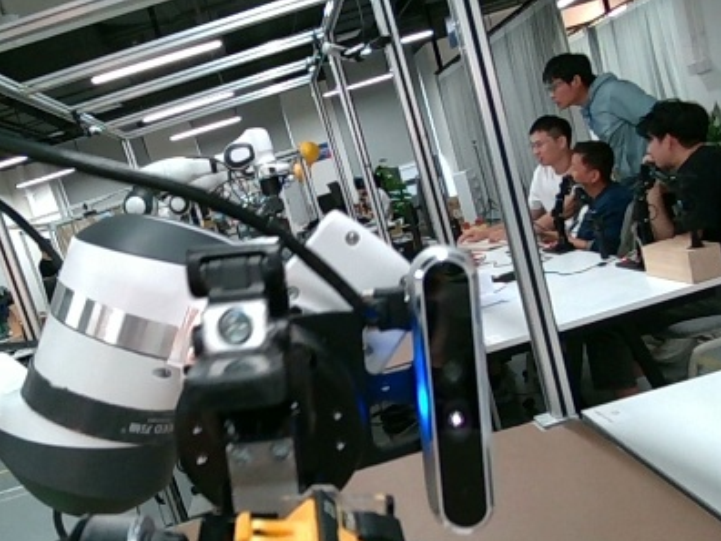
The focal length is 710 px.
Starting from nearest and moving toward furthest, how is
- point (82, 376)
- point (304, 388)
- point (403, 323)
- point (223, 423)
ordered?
point (223, 423) < point (304, 388) < point (403, 323) < point (82, 376)

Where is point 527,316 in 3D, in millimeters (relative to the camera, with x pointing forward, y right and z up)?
(1351, 308, -88)

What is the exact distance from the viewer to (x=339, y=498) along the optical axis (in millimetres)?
144

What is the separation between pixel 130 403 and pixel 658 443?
1036 millimetres

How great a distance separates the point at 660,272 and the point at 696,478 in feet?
4.468

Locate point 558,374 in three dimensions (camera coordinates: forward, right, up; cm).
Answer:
(133.8, 36.4, -19.5)

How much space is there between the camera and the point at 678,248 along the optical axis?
2.173 meters

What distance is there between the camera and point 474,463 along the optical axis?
0.258 meters

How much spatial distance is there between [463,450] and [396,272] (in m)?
0.084

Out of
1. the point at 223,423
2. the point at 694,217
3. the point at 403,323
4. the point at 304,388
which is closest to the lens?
the point at 223,423

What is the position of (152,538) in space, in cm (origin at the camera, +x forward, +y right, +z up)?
(13.0, -4.0, -5.2)

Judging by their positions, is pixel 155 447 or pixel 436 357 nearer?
pixel 436 357

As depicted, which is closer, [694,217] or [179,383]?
[179,383]

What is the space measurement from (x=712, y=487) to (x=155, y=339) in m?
0.923

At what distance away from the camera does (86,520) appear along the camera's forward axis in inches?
5.30

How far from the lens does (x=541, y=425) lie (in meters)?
1.329

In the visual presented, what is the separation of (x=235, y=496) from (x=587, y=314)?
2051 mm

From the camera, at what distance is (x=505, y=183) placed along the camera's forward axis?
1.300m

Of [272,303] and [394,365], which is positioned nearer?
[272,303]

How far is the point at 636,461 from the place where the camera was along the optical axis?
1104 mm

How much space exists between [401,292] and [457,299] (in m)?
0.031

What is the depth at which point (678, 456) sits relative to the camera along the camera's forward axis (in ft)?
3.601

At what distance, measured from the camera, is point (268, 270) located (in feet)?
0.780
